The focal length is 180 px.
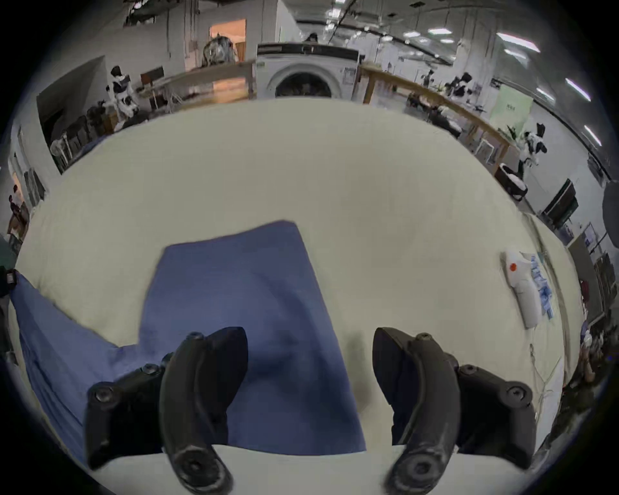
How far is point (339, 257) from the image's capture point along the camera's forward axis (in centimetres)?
17.2

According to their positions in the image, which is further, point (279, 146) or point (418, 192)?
point (279, 146)

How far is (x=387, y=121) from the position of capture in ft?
1.483

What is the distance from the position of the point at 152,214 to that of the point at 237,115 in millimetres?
384

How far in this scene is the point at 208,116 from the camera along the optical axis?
40.8 centimetres

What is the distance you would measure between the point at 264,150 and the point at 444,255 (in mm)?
308

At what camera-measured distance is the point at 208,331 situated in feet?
0.416

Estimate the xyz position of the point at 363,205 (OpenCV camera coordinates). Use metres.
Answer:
(0.066, -0.051, 0.213)

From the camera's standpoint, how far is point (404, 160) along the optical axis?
0.301 meters

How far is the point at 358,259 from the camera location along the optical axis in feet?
0.561

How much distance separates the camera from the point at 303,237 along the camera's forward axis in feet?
0.592

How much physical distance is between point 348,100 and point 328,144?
94.2 cm

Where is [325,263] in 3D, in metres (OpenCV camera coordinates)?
(0.015, 0.015, 0.167)

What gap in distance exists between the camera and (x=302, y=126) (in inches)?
13.57

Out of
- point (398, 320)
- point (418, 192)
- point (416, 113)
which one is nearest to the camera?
point (398, 320)

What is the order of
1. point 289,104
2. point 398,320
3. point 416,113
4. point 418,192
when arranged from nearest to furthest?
point 398,320, point 418,192, point 289,104, point 416,113

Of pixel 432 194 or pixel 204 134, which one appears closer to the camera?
pixel 432 194

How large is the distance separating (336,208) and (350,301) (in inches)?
4.24

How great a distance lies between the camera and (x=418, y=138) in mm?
407

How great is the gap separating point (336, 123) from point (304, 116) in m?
0.088

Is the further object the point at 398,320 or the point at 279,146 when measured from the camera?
the point at 279,146

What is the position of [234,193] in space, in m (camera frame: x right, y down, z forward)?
(-0.093, -0.067, 0.210)

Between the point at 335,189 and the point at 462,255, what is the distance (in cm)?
18.9
